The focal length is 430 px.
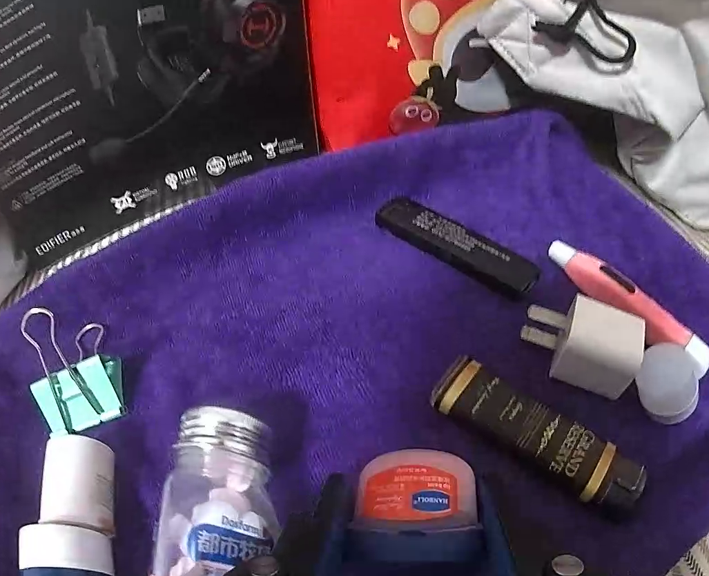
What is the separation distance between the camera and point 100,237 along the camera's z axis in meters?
0.24

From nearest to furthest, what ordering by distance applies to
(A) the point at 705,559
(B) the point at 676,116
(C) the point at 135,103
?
(A) the point at 705,559
(B) the point at 676,116
(C) the point at 135,103

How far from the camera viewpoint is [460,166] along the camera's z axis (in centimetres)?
21.8

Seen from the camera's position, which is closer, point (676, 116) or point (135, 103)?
point (676, 116)

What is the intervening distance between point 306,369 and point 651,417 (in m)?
0.13

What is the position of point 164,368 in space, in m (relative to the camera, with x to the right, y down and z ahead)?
(-0.080, 0.030, 0.164)

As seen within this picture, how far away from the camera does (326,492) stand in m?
0.10

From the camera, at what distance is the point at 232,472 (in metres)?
0.10

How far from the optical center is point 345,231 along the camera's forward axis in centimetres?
20.7

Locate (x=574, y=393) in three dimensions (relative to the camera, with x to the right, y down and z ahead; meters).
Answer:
(0.081, 0.037, 0.138)

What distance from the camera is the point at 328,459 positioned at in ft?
0.43

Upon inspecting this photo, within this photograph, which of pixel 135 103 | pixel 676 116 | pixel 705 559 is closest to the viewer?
pixel 705 559

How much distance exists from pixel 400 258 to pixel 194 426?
117 mm

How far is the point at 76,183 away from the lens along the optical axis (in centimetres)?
21.5

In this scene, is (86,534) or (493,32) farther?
(493,32)

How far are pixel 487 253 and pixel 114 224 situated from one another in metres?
0.23

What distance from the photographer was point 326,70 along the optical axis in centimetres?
22.8

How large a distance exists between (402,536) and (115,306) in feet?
0.54

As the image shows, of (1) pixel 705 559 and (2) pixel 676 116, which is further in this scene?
(2) pixel 676 116

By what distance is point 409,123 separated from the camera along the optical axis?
0.825 ft

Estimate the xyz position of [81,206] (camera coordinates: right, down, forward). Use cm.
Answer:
(-17.2, -6.0, 22.6)

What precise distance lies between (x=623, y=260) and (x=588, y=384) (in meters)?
0.08

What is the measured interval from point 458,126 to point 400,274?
0.09 meters
